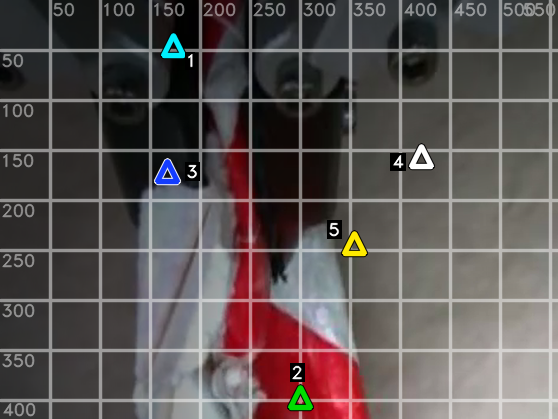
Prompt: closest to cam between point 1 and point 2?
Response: point 1

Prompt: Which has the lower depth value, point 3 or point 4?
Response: point 3

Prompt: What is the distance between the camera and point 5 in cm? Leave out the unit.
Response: 14.2

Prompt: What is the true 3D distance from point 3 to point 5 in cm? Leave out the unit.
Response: 5.3

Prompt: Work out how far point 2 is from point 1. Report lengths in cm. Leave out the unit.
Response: 6.2

